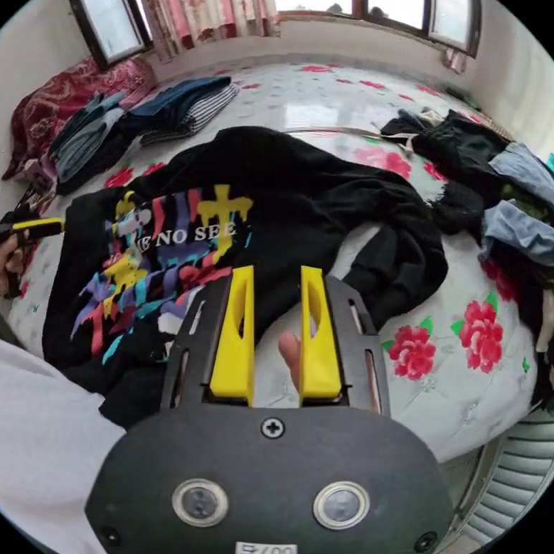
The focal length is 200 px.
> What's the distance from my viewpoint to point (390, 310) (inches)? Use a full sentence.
The distance between the lens and point (390, 310) is 10.6 in.
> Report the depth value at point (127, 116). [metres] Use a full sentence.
From where the picture was taken, point (127, 116) is about 0.490 m away.
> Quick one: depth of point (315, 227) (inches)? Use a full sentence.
In this image, the depth of point (315, 227) is roughly 13.8 in.
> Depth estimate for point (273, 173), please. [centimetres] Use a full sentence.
Along the camera's viewing axis, point (273, 173) is 35.9 cm out.
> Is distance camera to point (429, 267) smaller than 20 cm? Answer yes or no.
No.
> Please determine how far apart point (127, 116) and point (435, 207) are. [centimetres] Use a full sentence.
Taking depth into account, point (127, 116) and point (435, 207) are 108.7 cm apart.
